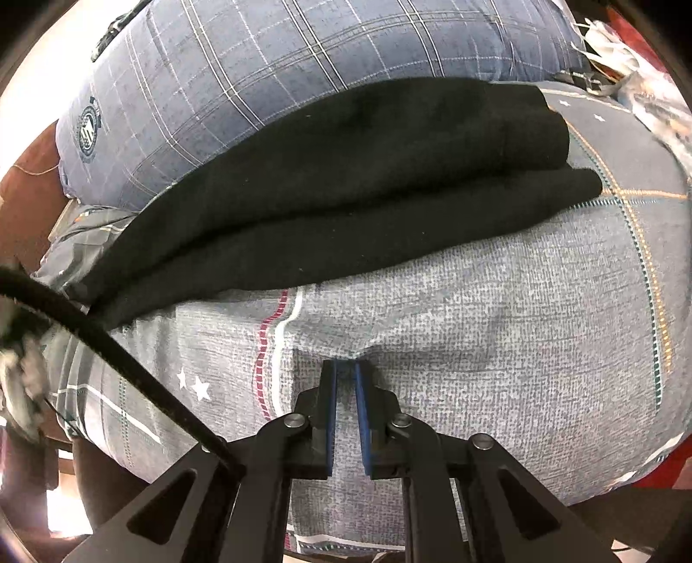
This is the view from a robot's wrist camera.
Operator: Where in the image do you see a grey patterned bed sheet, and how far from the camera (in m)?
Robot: <498, 325>, 0.105 m
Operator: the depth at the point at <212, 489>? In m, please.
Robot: I'd estimate 0.050 m.
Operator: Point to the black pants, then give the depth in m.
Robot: <346, 195>, 0.137 m
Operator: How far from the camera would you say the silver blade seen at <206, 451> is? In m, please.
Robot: I can't spot any silver blade.
